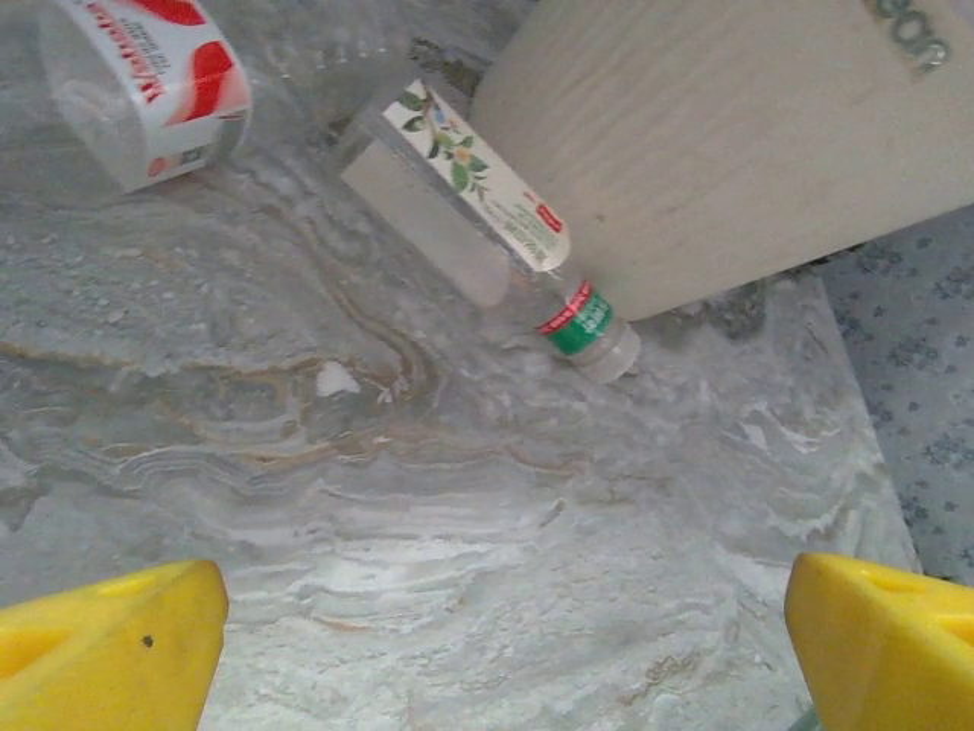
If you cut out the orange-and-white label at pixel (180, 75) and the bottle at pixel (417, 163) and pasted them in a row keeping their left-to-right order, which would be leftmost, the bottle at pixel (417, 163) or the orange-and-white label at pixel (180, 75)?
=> the orange-and-white label
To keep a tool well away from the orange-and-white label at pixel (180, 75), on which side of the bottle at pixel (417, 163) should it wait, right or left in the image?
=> right
